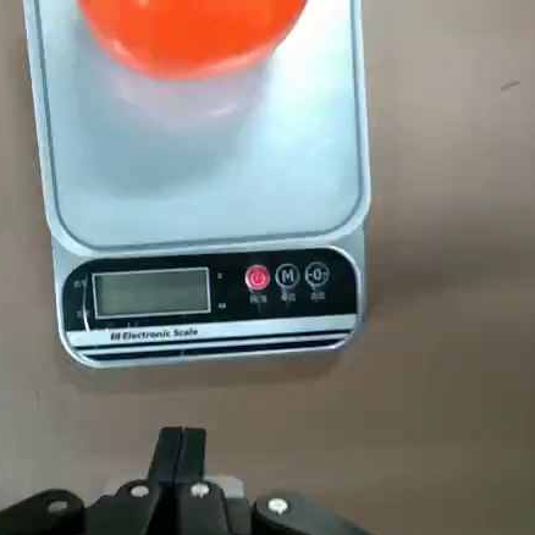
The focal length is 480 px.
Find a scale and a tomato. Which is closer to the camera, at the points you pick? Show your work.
Scale: at (202, 171), depth ≈ 20.8 cm
Tomato: at (189, 31), depth ≈ 15.5 cm
Compare the depths: 15.5 < 20.8
Closer to the camera: tomato
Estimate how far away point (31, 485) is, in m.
0.250
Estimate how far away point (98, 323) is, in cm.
22.6
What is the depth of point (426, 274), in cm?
25.5
